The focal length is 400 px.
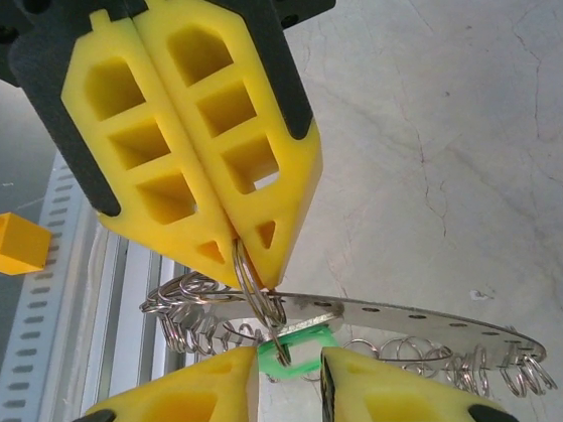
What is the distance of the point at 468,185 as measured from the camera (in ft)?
0.77

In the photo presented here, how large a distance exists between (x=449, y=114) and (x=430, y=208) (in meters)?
0.07

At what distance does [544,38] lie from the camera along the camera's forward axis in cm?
26.3

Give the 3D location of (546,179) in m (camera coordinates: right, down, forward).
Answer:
(0.151, -0.018, 0.224)

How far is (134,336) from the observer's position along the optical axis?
0.843ft

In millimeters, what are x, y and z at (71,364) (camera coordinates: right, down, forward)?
(-140, 102, 260)

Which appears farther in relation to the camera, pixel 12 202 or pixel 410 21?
pixel 12 202

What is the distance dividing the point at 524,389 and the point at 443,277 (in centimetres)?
6.4

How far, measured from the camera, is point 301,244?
250 mm

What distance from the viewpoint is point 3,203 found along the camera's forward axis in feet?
1.13

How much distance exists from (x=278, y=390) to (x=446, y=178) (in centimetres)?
15.9

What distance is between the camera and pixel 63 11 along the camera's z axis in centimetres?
7.8

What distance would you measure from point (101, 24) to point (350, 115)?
0.22 m

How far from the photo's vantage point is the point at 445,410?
0.06m

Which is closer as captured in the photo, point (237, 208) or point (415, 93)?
point (237, 208)

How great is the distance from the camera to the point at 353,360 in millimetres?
80

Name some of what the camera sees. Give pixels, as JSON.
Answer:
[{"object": "keyring", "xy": [418, 316]}, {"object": "keys", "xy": [293, 353]}]

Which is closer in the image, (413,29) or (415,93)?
(415,93)
